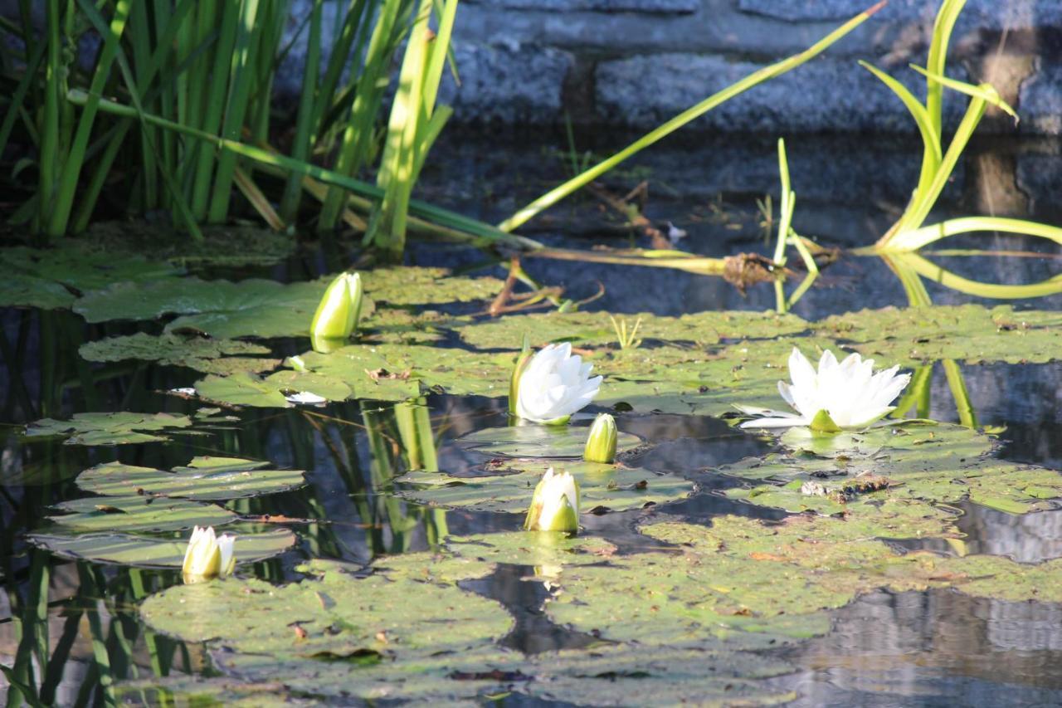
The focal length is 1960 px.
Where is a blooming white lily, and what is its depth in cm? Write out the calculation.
Pixel: (835, 393)
Endpoints: (742, 423), (909, 381)
Size in pixels = √((909 − 742)² + (423 − 381)²) = 172 px
Physical size ≈ 12.5 cm
Distance = focal length × physical size ÷ size in pixels = 1960 × 12.5 ÷ 172 = 142.4 cm
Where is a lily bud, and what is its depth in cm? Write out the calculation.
Pixel: (338, 309)
Endpoints: (324, 338), (356, 273)
Size in pixels = √((356 − 324)² + (338 − 273)²) = 72 px
Physical size ≈ 6.1 cm
Distance = focal length × physical size ÷ size in pixels = 1960 × 6.1 ÷ 72 = 166.1 cm
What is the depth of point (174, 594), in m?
1.138
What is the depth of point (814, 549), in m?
1.217
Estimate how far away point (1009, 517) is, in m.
1.275
